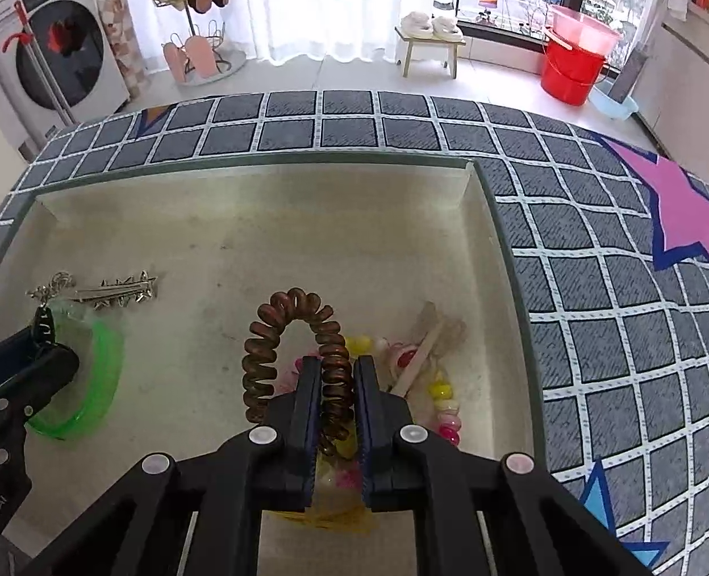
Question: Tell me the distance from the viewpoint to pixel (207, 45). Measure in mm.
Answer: about 1170mm

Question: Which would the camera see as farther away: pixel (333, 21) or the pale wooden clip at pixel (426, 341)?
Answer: pixel (333, 21)

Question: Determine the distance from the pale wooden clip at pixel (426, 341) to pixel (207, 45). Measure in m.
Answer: about 1.641m

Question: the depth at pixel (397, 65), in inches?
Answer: about 54.4in

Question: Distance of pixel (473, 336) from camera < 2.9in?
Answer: no

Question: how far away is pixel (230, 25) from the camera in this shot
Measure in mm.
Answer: about 1236mm

